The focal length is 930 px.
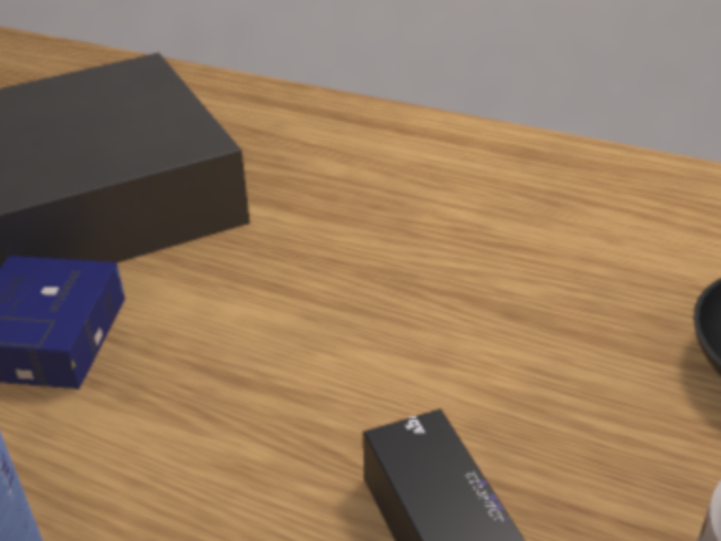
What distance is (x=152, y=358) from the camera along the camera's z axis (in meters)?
0.552

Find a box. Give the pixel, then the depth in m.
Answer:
[87,165], 0.614 m

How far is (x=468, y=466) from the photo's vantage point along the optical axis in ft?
1.417

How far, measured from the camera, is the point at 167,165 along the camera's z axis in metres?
0.612

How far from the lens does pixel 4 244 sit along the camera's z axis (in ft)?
1.910

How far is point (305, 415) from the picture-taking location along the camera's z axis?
0.512m

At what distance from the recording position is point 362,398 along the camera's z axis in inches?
20.55

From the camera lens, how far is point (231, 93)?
0.827 metres

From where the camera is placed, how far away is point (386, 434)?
44.9 centimetres
